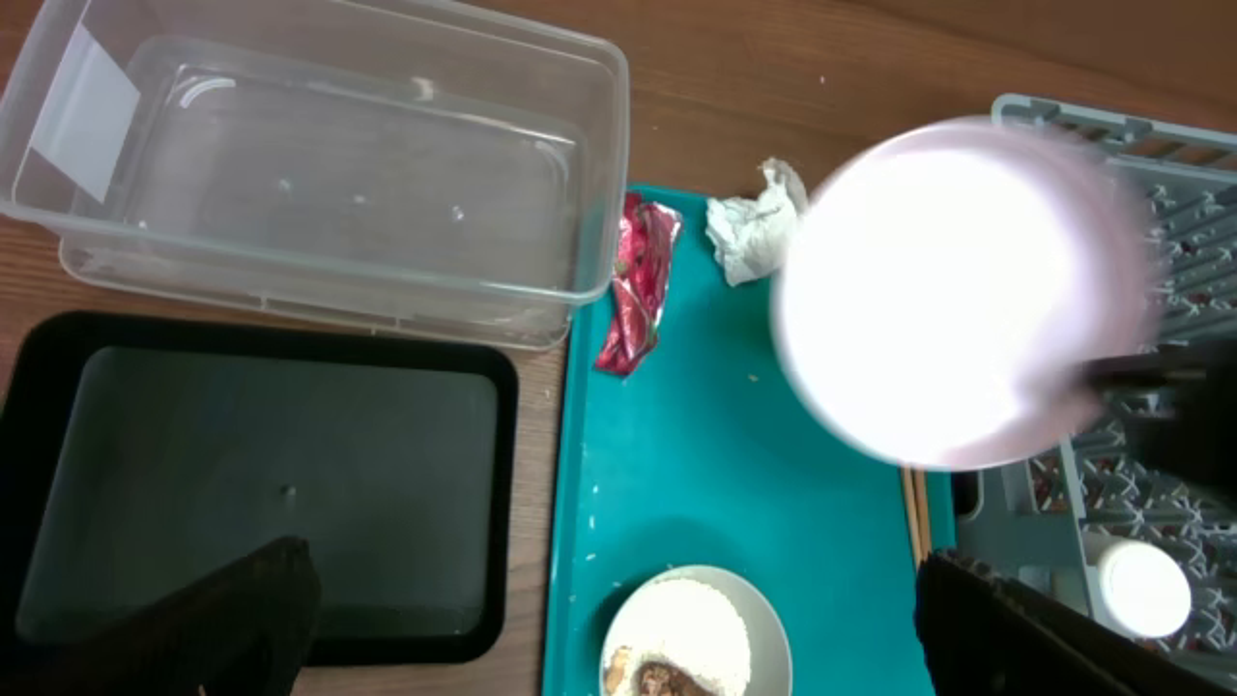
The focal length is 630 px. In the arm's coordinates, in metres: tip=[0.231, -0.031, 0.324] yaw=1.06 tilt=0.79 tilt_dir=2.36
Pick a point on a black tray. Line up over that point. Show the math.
Black tray: at (203, 437)
Spot straight below the gripper: (483, 548)
Offset right in the picture ≈ -0.172 m
Offset up in the picture ≈ 0.063 m
Picture right, in the arm's axes = (cos(yaw), sin(yaw)) = (cos(1.06), sin(1.06)) = (0.489, 0.872)
Picture up, in the arm's axes = (-sin(yaw), cos(yaw)) = (-0.872, 0.489)
Move = offset right × picture right + offset up × picture up = -0.172 × (0.489, 0.872) + 0.063 × (-0.872, 0.489) = (-0.139, -0.119) m
New position = tip + move = (0.231, -0.031) + (-0.139, -0.119) = (0.092, -0.150) m
Length of the move = √((-0.139)² + (-0.119)²) = 0.183 m
Already lined up (within 0.02 m)? 0.183 ≥ 0.02, so no
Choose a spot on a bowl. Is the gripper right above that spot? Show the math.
Bowl: at (766, 635)
Spot straight below the gripper: (483, 548)
Offset right in the picture ≈ 0.179 m
Offset up in the picture ≈ -0.051 m
Picture right, in the arm's axes = (cos(yaw), sin(yaw)) = (cos(1.06), sin(1.06)) = (0.489, 0.872)
Picture up, in the arm's axes = (-sin(yaw), cos(yaw)) = (-0.872, 0.489)
Move = offset right × picture right + offset up × picture up = 0.179 × (0.489, 0.872) + (-0.051) × (-0.872, 0.489) = (0.132, 0.131) m
New position = tip + move = (0.231, -0.031) + (0.132, 0.131) = (0.363, 0.100) m
Length of the move = √(0.132² + 0.131²) = 0.186 m
Lined up (within 0.02 m)? 0.186 ≥ 0.02, so no
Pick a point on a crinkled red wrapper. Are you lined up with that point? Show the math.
Crinkled red wrapper: at (650, 225)
Spot straight below the gripper: (483, 548)
Offset right in the picture ≈ 0.103 m
Offset up in the picture ≈ 0.230 m
Picture right, in the arm's axes = (cos(yaw), sin(yaw)) = (cos(1.06), sin(1.06)) = (0.489, 0.872)
Picture up, in the arm's axes = (-sin(yaw), cos(yaw)) = (-0.872, 0.489)
Move = offset right × picture right + offset up × picture up = 0.103 × (0.489, 0.872) + 0.230 × (-0.872, 0.489) = (-0.150, 0.202) m
New position = tip + move = (0.231, -0.031) + (-0.150, 0.202) = (0.081, 0.171) m
Length of the move = √((-0.150)² + 0.202²) = 0.252 m
Lined up (within 0.02 m)? 0.252 ≥ 0.02, so no
